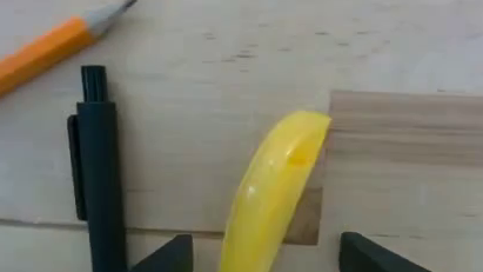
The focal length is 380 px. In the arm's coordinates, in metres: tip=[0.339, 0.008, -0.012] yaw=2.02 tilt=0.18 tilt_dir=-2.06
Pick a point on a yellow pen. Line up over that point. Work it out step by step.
Yellow pen: at (259, 221)
Going straight down, the gripper lands at: (276, 255)
Gap right in the picture ≈ -0.005 m
Gap up in the picture ≈ 0.013 m
Picture right, in the arm's axes = (cos(yaw), sin(yaw)) = (cos(2.02), sin(2.02)) = (-0.434, 0.901)
Picture up, in the arm's axes = (-sin(yaw), cos(yaw)) = (-0.901, -0.434)
Move = gap right · picture right + gap up · picture up = -0.005 · (-0.434, 0.901) + 0.013 · (-0.901, -0.434) = (-0.010, -0.010) m
Goal = tip + move = (0.339, 0.008) + (-0.010, -0.010) = (0.329, -0.002) m
Length of the move = √((-0.010)² + (-0.010)²) = 0.014 m
Already lined up (within 0.02 m)? 0.014 < 0.02, so yes
